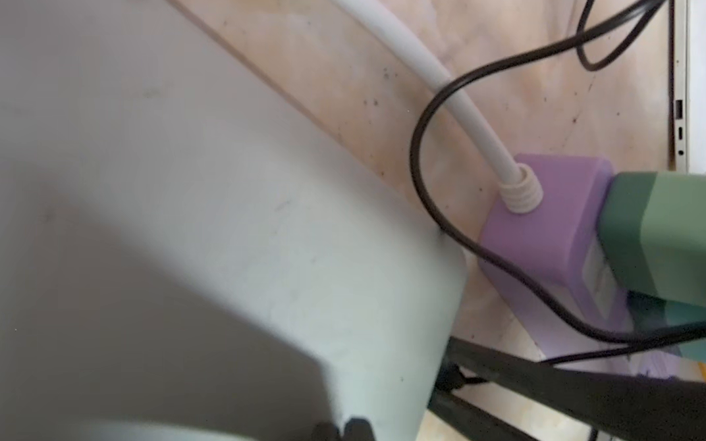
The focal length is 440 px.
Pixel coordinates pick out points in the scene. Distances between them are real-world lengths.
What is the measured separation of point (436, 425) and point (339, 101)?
0.11 metres

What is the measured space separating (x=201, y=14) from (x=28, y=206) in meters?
0.05

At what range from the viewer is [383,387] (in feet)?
0.39

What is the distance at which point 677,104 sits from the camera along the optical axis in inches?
11.83

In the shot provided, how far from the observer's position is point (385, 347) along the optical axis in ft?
0.38

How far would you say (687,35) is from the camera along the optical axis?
28.1cm

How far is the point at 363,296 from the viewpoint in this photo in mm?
109

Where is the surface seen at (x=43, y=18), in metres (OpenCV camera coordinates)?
(-0.043, -0.027, 0.059)

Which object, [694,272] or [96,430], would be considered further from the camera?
[694,272]

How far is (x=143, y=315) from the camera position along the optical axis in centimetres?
7.3

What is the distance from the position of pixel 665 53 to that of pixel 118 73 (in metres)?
0.34

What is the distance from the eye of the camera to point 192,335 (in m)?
0.08

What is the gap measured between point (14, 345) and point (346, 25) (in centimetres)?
9.3

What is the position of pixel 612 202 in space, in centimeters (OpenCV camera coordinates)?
(8.7, -0.6, 15.3)

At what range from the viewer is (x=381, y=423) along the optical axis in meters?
0.12

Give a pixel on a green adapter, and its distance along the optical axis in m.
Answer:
(691, 241), 0.135 m

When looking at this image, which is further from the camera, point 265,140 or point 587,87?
point 587,87

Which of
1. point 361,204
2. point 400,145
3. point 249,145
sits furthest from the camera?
point 400,145
